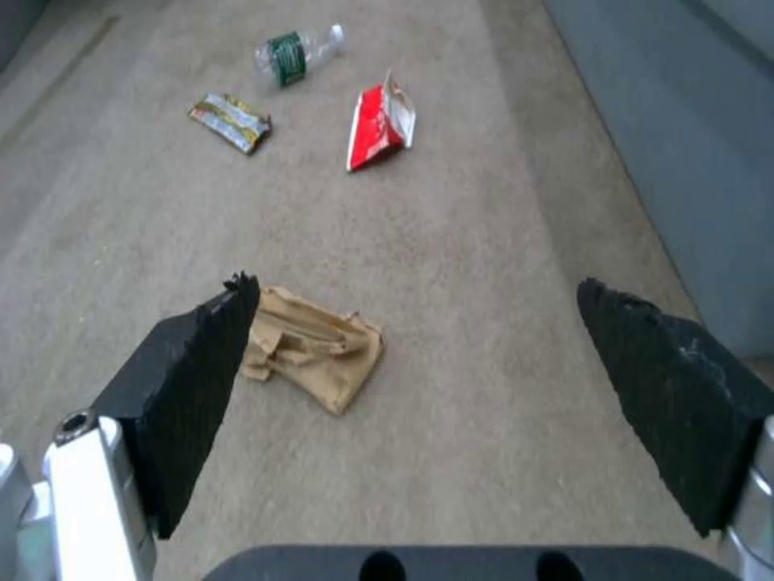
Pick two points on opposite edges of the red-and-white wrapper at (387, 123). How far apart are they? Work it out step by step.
Real size ≈ 9.9 cm
Endpoints: (353, 118), (414, 128)
Apparent size = sqrt((414 - 353)^2 + (128 - 118)^2) = 62 px
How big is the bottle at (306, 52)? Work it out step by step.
Real size ≈ 17.8 cm
Endpoints: (257, 69), (344, 41)
Apparent size = sqrt((344 - 257)^2 + (69 - 41)^2) = 91 px
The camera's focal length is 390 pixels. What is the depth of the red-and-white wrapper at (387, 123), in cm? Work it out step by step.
Distance from the camera = focal length * real size / apparent size = 390 * 9.9 / 62 = 62.3 cm
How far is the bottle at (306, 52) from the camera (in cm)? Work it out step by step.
Distance from the camera = focal length * real size / apparent size = 390 * 17.8 / 91 = 76.3 cm
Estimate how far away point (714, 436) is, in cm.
7.4
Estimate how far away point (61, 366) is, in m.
0.462
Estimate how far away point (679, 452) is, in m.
0.084
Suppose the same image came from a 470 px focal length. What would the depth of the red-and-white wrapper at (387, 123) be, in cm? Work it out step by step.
Distance from the camera = focal length * real size / apparent size = 470 * 9.9 / 62 = 75.0 cm
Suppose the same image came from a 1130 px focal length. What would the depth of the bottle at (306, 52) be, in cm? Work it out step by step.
Distance from the camera = focal length * real size / apparent size = 1130 * 17.8 / 91 = 221.0 cm
